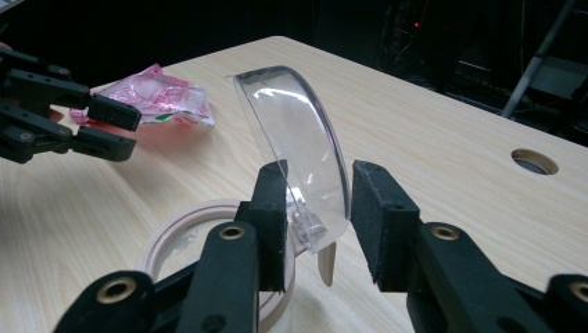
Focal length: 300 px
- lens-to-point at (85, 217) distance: 0.3 m
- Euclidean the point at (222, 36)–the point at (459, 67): 1.5 m
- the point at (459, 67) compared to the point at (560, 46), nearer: the point at (560, 46)
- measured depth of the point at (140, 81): 0.4 m
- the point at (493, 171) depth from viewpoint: 0.4 m
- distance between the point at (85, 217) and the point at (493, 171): 0.4 m
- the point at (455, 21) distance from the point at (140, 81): 1.7 m
